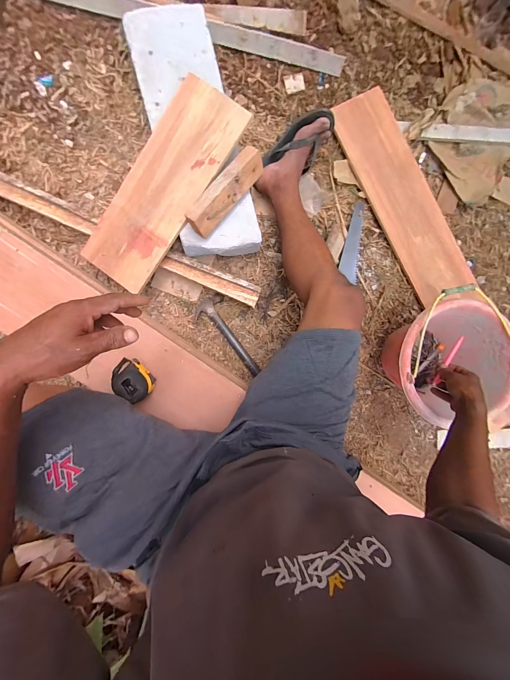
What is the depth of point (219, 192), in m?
0.61
